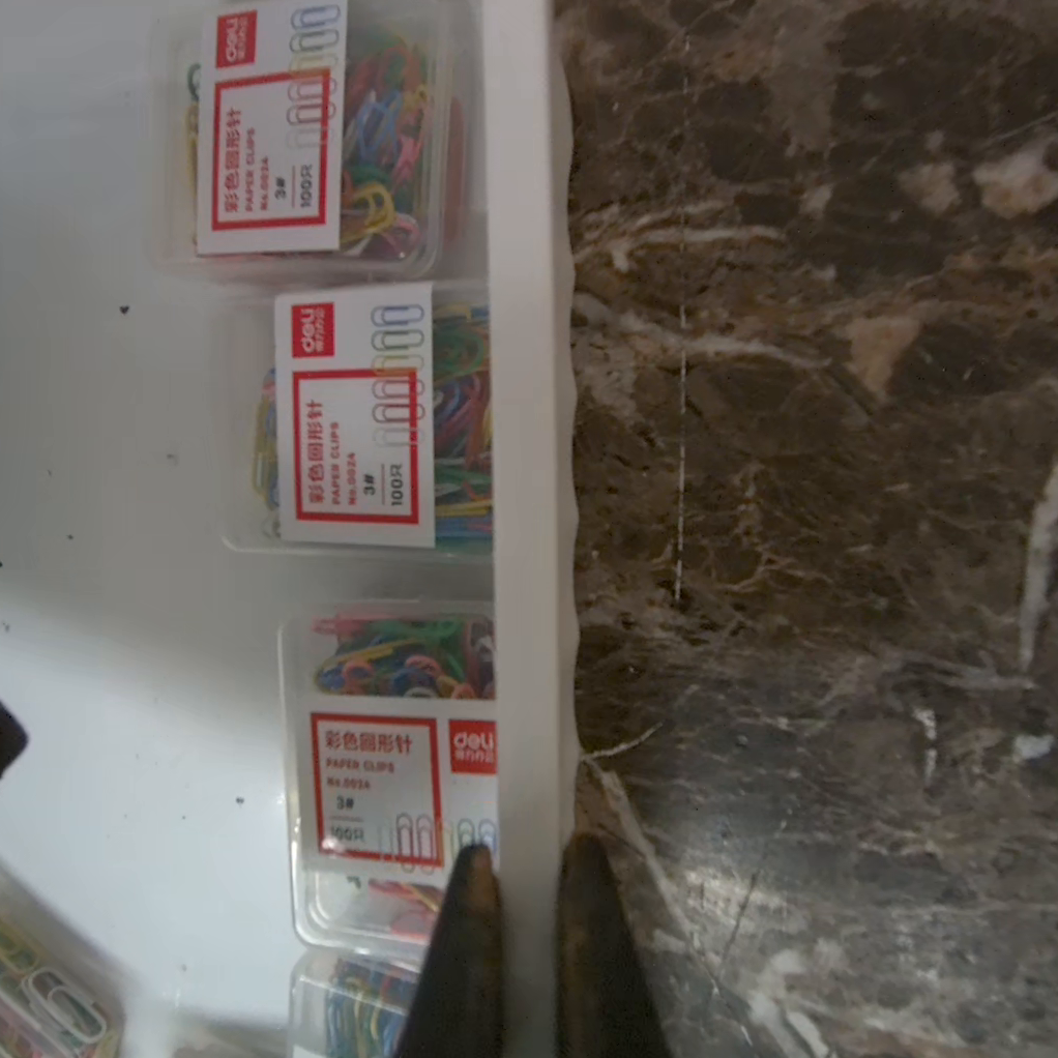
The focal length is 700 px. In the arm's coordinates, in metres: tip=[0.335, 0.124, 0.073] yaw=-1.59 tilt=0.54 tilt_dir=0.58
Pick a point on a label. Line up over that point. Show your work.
Label: pixel (274, 52)
Going straight down, the gripper lands at: (624, 729)
Gap right in the picture ~ -0.064 m
Gap up in the picture ~ 0.130 m
Picture right, in the arm's axes = (cos(yaw), sin(yaw)) = (cos(-1.59), sin(-1.59)) = (-0.019, -1.000)
Picture up, in the arm's axes = (-sin(yaw), cos(yaw)) = (1.000, -0.019)
Move = gap right * picture right + gap up * picture up = -0.064 * (-0.019, -1.000) + 0.130 * (1.000, -0.019) = (0.131, 0.062) m
Goal = tip + move = (0.335, 0.124) + (0.131, 0.062) = (0.466, 0.186) m
Distance to move = sqrt(0.131**2 + 0.062**2) = 0.145 m
Lined up before moving (within 0.02 m)? 0.145 >= 0.02, so no
